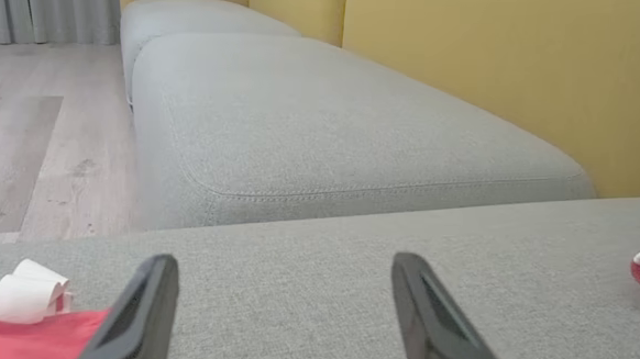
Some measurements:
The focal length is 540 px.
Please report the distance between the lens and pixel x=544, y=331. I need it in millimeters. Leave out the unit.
290

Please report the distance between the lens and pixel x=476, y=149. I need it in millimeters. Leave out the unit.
705

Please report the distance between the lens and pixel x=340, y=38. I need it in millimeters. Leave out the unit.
1701

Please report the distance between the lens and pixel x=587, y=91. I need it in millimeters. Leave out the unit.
807

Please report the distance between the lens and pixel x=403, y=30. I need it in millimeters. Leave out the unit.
1319

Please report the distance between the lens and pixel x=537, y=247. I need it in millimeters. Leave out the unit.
391

